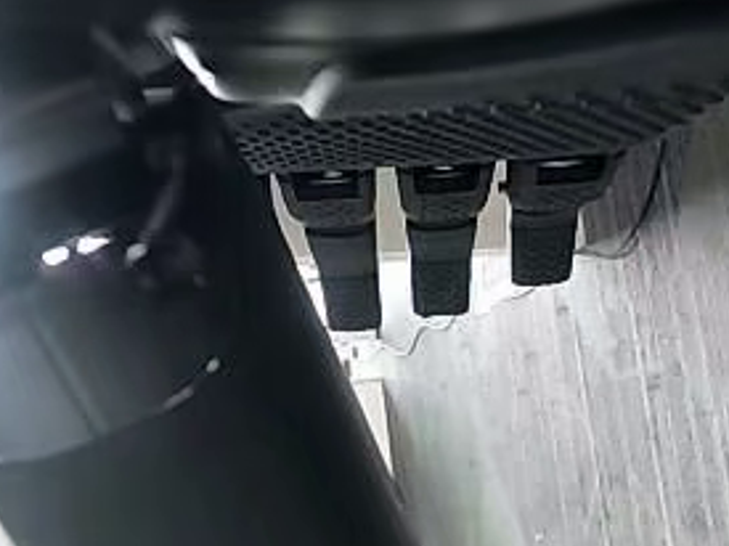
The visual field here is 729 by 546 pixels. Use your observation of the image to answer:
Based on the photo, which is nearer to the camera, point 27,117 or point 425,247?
point 27,117

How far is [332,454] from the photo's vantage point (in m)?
0.069

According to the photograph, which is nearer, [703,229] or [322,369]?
[322,369]

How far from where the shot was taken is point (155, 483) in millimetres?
62

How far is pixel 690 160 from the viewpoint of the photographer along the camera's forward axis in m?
1.163

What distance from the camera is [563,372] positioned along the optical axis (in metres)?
1.504

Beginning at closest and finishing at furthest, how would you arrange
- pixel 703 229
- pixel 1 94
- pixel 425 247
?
1. pixel 1 94
2. pixel 425 247
3. pixel 703 229

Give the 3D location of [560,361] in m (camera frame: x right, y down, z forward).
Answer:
(0.372, 0.170, 1.515)

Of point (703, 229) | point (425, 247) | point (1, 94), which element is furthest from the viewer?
point (703, 229)

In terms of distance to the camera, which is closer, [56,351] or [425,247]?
[56,351]

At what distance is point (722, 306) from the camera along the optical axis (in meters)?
1.105

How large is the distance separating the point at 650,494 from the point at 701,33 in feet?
4.341

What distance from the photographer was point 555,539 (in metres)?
1.544

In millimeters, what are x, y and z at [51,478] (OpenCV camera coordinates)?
(-25, 16, 61)

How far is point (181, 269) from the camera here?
0.060 metres

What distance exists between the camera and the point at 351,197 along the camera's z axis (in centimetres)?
13.8

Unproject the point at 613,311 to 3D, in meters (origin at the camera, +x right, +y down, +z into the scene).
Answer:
(0.416, 0.067, 1.349)

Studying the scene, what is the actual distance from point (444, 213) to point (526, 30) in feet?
0.326

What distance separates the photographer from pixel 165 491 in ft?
0.204

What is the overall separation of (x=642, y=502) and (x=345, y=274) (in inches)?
49.31

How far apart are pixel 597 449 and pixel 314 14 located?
1442 millimetres

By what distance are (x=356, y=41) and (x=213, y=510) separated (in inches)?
1.48
